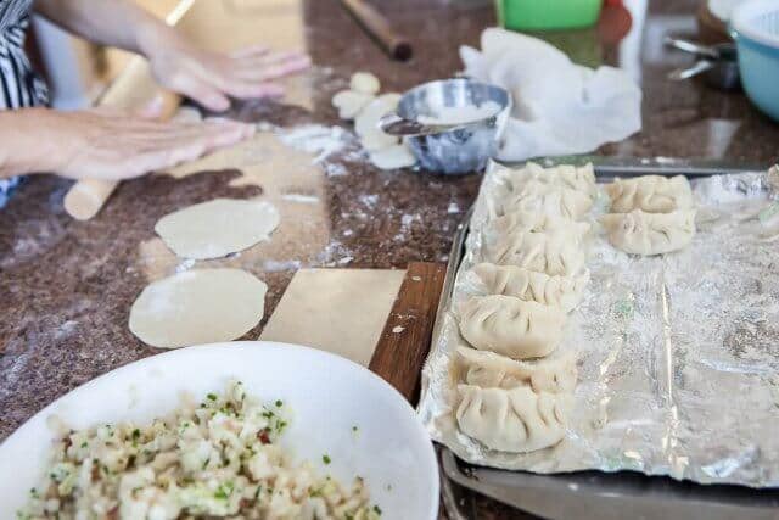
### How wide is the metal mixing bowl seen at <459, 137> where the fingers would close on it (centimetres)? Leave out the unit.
10.0

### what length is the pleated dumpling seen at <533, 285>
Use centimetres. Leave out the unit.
8.4

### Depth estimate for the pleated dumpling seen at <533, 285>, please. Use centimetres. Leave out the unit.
86.4

